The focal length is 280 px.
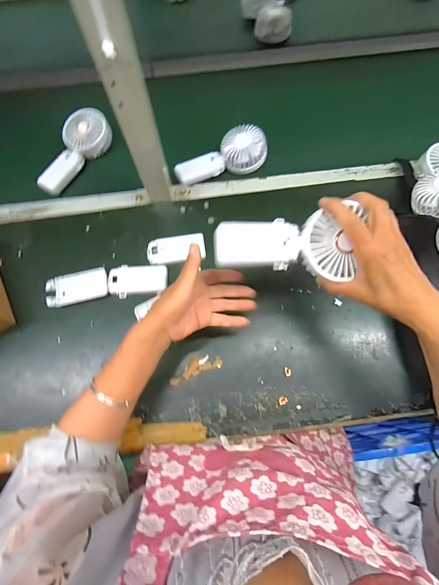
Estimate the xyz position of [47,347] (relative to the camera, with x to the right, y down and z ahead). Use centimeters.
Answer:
(-26.6, 8.4, 43.1)

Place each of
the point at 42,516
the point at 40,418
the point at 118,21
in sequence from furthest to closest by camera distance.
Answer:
the point at 40,418
the point at 118,21
the point at 42,516

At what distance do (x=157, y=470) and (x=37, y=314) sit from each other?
0.31 meters

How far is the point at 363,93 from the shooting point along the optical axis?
3.375ft

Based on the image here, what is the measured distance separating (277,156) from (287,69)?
30.6 centimetres

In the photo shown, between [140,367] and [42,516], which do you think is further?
[140,367]

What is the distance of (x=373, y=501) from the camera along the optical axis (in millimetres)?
787

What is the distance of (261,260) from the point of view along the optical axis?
318mm

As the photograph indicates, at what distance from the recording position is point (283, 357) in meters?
0.42

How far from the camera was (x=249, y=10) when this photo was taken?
29.16 inches

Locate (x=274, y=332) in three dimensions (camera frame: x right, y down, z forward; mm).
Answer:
(85, 62, 430)

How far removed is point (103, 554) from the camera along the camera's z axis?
198 mm

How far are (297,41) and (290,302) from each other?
941mm

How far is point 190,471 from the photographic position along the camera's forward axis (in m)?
0.29

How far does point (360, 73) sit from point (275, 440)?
1.22 metres

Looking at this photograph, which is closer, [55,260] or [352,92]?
[55,260]

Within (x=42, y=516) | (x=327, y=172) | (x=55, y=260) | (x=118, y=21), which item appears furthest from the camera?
(x=327, y=172)

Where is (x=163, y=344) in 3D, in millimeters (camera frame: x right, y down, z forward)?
(-68, 63, 335)

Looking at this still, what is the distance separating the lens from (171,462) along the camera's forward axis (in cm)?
29.8

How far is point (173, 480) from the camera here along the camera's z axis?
0.905 ft

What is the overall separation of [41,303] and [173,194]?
0.29 metres

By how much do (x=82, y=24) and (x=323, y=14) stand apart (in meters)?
0.93

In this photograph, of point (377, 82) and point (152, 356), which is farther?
point (377, 82)
